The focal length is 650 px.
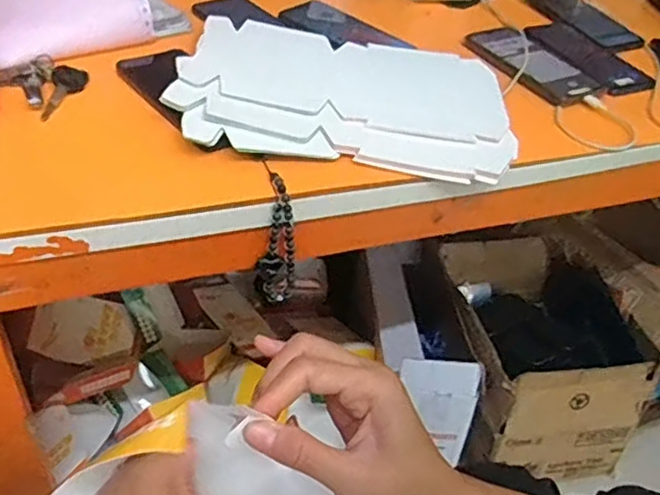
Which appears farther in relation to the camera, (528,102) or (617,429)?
(617,429)

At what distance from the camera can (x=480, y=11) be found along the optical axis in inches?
35.57

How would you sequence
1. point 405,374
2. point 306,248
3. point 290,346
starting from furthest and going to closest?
point 405,374, point 306,248, point 290,346

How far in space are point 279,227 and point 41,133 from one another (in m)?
0.223

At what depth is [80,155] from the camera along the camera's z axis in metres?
0.556

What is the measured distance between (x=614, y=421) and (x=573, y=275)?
0.297m

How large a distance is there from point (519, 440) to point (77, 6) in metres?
0.868

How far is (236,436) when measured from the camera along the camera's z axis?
0.988 ft

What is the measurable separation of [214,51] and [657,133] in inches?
19.18

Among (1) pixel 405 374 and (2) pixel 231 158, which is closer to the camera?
(2) pixel 231 158

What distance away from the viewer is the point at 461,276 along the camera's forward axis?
4.167 feet

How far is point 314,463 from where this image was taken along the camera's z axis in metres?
0.295

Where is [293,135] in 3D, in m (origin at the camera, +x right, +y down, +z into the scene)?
(-0.033, -0.102, 0.596)

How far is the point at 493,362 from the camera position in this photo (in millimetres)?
998

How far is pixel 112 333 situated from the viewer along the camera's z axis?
3.441 ft

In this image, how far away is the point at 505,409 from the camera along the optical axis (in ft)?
3.319

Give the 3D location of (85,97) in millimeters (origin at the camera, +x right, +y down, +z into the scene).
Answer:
(-232, -142, 618)

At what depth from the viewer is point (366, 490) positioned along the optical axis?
29.9 cm

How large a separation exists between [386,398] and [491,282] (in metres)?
1.000

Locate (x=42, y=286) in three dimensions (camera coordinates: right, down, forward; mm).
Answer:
(-227, 31, 510)

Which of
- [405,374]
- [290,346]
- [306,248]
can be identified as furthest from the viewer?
[405,374]

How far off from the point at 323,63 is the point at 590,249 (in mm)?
730
